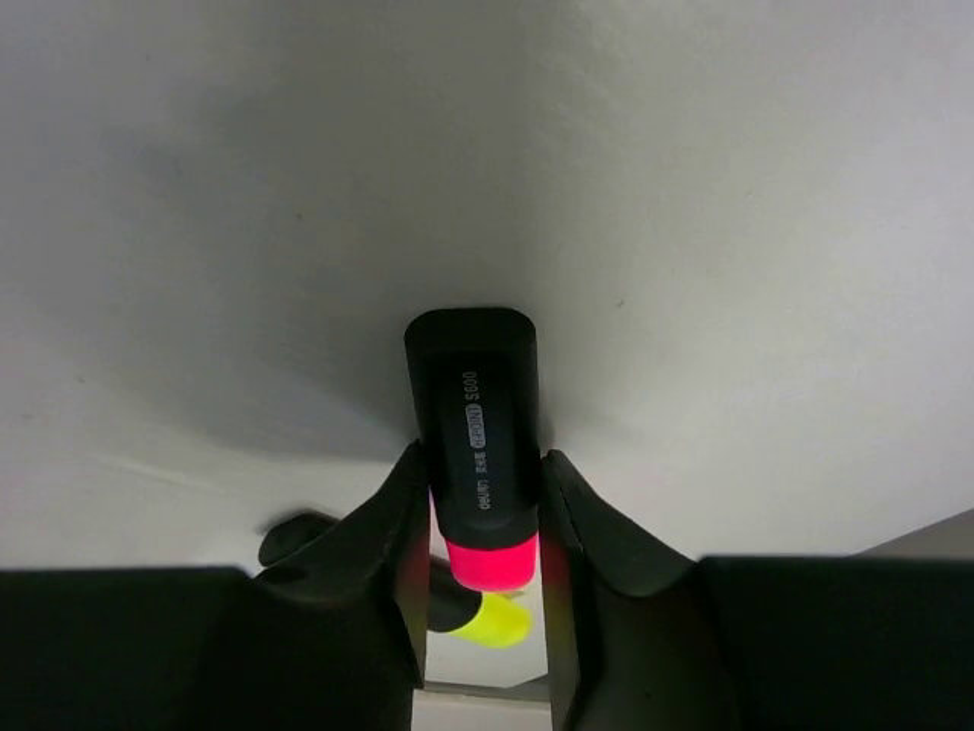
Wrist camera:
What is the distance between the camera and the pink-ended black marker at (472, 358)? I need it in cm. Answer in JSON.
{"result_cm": 10.8}
